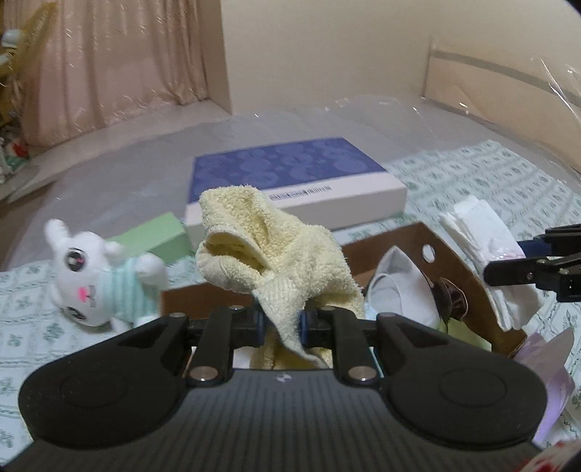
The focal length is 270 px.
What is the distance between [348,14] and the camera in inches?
39.52

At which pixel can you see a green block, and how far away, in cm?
(156, 236), 38.3 cm

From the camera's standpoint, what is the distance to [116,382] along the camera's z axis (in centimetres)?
4.9

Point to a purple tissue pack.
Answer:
(556,363)

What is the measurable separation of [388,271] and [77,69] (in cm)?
204.1

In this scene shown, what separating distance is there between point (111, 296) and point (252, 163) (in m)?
0.363

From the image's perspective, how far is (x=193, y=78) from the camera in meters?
1.505

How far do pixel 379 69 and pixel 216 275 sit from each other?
153.5cm

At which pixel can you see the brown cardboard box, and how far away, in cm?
(468, 291), 26.3 cm

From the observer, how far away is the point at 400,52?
121.6 cm

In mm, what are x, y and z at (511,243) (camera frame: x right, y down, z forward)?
(184, 11, 161)

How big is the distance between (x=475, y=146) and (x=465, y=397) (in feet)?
3.331

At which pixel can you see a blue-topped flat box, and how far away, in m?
(291,182), 0.451 m

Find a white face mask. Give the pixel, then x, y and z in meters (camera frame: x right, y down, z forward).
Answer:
(399, 287), at (0.122, 0.060, 0.259)

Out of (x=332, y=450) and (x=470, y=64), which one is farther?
(x=470, y=64)

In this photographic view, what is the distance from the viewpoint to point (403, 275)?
273 mm

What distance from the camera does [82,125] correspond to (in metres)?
1.381

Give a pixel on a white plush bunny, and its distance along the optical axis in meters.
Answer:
(94,280), 0.250 meters

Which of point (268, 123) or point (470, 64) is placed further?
point (470, 64)

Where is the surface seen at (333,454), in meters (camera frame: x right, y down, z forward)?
(0.009, 0.041, 0.036)

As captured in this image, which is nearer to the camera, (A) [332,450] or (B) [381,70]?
(A) [332,450]

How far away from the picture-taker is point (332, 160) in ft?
1.693

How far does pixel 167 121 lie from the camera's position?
122.0 cm
